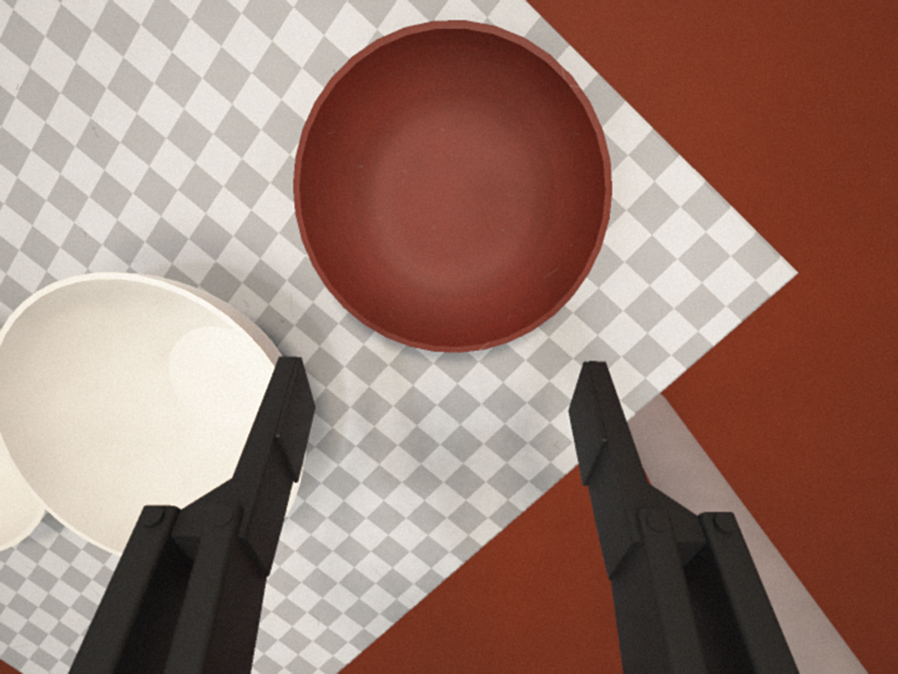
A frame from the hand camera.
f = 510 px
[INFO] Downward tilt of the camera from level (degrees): 71
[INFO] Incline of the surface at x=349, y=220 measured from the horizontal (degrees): 35
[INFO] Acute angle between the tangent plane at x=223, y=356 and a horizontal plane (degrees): 0
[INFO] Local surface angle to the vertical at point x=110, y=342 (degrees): 37
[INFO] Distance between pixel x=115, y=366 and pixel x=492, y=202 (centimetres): 22
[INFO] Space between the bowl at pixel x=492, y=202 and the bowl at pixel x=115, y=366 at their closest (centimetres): 4
